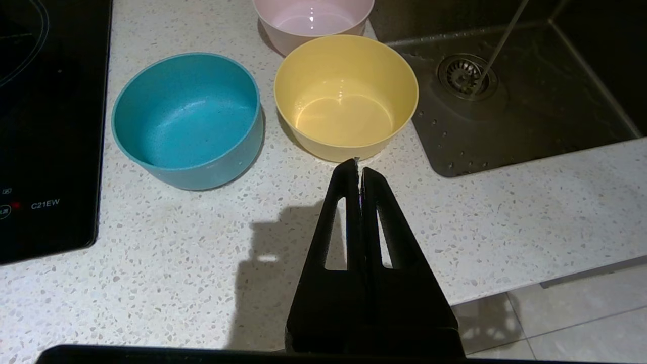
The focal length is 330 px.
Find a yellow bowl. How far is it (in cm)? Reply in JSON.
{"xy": [344, 84], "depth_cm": 33.6}
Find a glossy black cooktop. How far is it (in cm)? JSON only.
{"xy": [54, 31], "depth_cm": 35.9}
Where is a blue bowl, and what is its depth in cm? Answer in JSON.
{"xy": [187, 118], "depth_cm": 31.3}
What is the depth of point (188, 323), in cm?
24.5
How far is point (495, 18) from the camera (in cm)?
38.0
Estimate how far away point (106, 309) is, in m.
0.248
